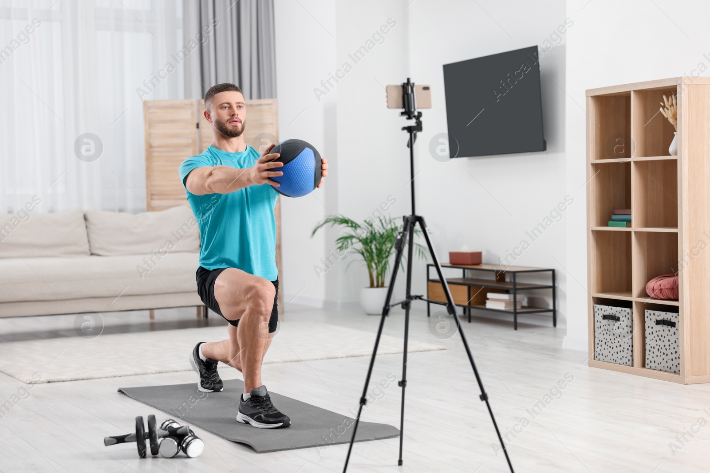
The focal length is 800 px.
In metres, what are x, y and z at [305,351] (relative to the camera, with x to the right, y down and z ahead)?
(-0.29, 0.67, 4.67)

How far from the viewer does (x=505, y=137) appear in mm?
5863

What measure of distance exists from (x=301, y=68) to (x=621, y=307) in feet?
13.6

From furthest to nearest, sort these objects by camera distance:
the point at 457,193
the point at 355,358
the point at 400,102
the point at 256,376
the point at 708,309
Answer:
1. the point at 457,193
2. the point at 355,358
3. the point at 708,309
4. the point at 256,376
5. the point at 400,102

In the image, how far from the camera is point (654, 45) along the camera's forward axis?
411 cm

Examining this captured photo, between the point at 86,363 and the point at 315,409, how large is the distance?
172 centimetres

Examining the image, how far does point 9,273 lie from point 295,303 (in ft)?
9.19

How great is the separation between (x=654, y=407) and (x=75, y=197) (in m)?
5.37

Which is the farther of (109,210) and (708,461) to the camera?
(109,210)

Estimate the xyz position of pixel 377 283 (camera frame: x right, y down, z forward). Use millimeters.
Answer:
(185, 384, 6578)

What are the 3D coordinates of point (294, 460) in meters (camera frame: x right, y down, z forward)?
(-0.19, 0.72, 2.54)

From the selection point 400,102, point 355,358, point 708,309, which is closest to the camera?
point 400,102

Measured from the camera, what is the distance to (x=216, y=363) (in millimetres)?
3568

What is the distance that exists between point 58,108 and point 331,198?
2500 millimetres

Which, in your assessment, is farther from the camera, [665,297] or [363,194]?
[363,194]

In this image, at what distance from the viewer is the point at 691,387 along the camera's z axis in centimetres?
362

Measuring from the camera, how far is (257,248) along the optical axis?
3.01 m

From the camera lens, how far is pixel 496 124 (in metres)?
5.93

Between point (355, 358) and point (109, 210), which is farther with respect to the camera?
point (109, 210)

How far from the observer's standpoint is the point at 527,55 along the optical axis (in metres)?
5.60

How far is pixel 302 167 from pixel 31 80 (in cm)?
502

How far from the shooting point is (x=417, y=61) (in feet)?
22.7

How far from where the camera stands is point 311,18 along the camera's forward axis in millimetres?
7078
